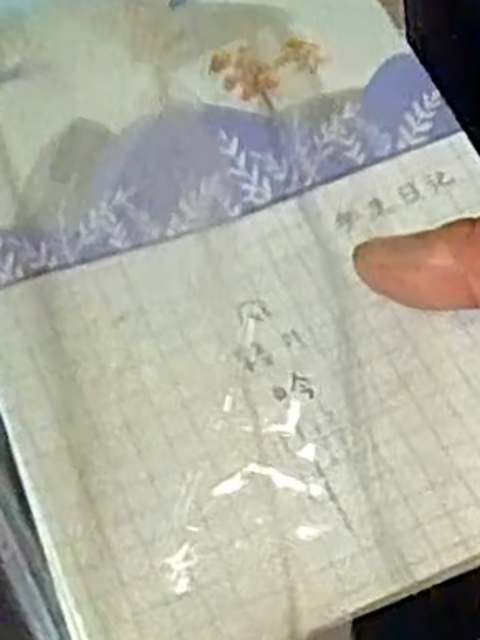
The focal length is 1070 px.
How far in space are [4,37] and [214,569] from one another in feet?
0.550

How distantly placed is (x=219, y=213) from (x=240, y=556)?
95mm

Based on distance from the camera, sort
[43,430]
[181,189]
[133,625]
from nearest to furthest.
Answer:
[133,625] < [43,430] < [181,189]

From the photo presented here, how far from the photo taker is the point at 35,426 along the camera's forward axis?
0.249m

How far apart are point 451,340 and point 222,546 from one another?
3.02 inches

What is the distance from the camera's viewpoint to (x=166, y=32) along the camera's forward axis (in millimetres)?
309

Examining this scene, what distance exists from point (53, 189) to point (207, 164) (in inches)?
1.60

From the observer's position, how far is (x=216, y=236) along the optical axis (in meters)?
0.280

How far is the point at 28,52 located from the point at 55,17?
0.043ft

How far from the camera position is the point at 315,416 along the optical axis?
251mm

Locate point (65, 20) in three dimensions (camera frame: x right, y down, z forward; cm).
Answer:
(-4.9, -8.4, 31.2)

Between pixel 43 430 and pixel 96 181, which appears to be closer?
pixel 43 430

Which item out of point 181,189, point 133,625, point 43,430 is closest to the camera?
point 133,625

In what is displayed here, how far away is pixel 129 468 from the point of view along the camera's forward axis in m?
0.244

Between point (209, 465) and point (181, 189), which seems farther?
point (181, 189)

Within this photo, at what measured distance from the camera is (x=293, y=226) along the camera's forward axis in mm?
280

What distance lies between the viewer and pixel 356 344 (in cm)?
26.1

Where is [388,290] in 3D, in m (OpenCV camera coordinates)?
(0.036, -0.007, 0.261)

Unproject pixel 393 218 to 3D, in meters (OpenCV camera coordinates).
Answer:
(0.040, -0.027, 0.279)

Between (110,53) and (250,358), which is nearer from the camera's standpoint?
(250,358)

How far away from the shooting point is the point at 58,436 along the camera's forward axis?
0.248 meters

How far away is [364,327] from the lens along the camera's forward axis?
26.4 cm
